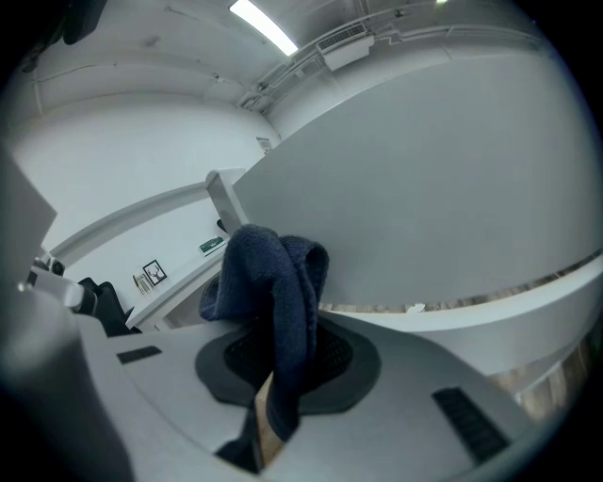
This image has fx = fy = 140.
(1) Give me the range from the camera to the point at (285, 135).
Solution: About 283.8 cm
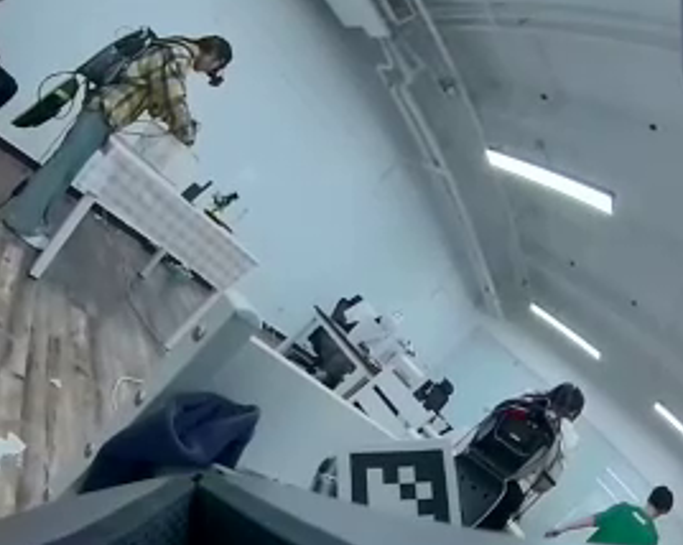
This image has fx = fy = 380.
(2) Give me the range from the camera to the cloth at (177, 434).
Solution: About 20.3 cm
